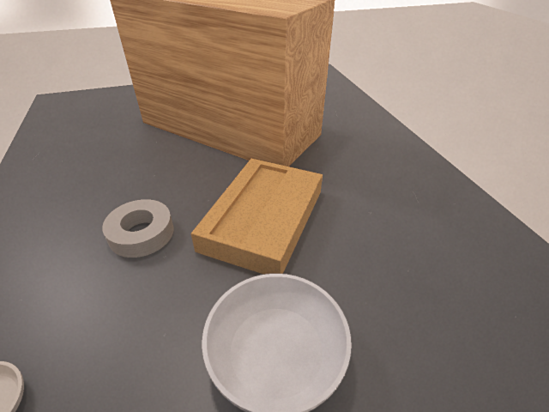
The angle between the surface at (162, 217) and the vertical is 90°.
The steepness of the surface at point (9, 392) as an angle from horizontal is 0°.
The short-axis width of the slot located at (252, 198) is 3 centimeters.
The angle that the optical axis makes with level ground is 41°.
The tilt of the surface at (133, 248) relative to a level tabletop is 89°.
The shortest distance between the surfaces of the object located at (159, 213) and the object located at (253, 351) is 11 centimeters.
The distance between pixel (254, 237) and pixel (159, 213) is 11 centimeters.
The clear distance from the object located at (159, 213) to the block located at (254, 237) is 3 centimeters.
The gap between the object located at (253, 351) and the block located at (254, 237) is 2 centimeters.
